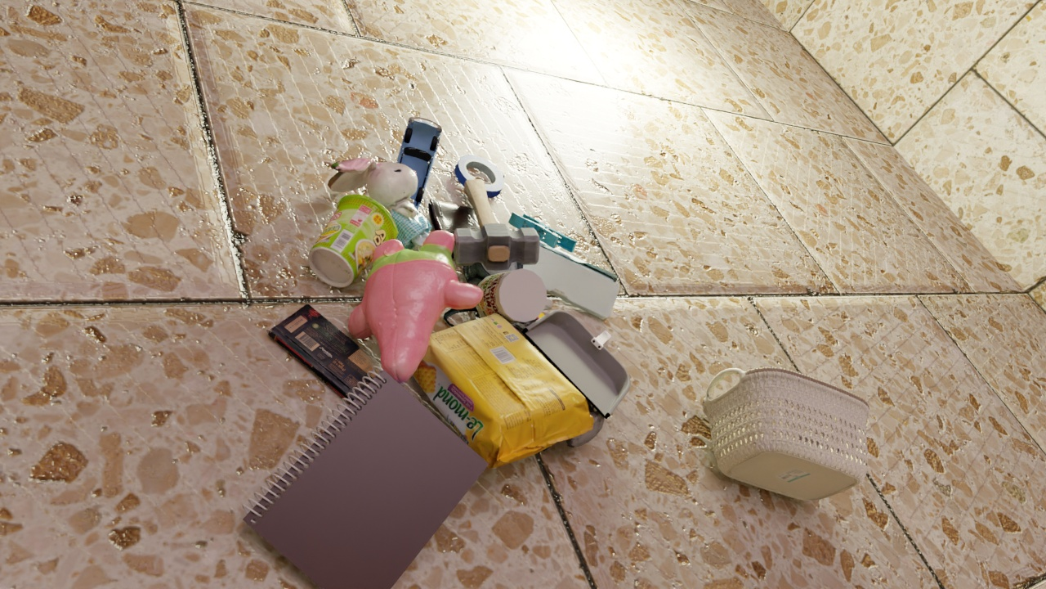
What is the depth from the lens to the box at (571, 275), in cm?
127.6
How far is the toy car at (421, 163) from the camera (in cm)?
120.0
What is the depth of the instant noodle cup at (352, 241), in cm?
105.0
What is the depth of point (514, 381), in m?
0.93
